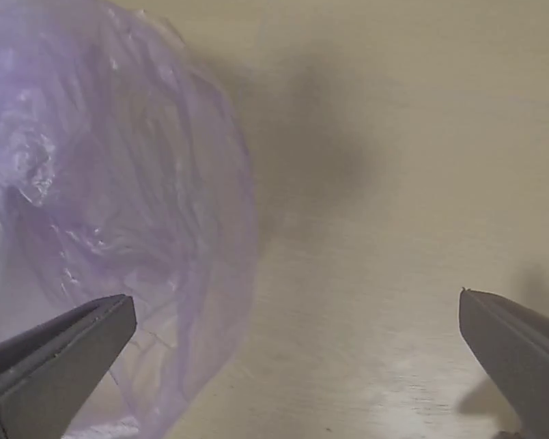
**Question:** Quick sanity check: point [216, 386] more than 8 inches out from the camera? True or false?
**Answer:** True.

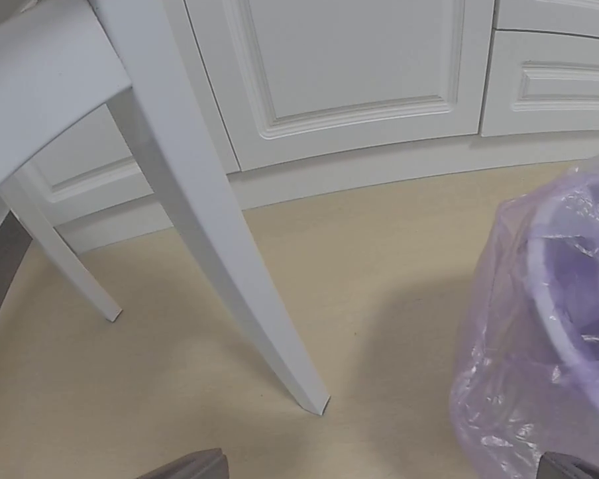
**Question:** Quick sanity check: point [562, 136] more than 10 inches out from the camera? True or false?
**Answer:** True.

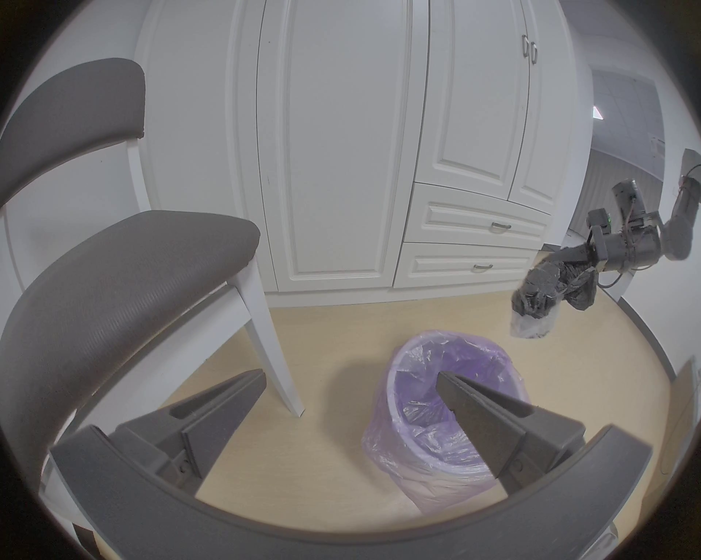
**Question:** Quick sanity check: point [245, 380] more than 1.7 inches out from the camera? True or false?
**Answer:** True.

